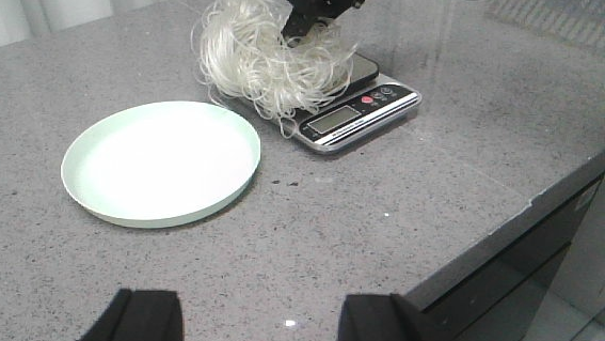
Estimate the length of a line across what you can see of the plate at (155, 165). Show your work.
Physical size ≈ 17.8 cm
Opposite edges: (62, 164), (257, 164)
Size in pixels = 257 - 62 = 195 px
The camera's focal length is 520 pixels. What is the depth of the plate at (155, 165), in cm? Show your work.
Distance = focal length · physical size / size in pixels = 520 · 17.8 / 195 = 47.5 cm
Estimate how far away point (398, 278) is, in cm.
39.0
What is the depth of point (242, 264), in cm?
40.6
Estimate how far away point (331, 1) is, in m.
0.49
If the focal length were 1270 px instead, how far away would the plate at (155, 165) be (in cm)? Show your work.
Distance = focal length · physical size / size in pixels = 1270 · 17.8 / 195 = 115.9 cm
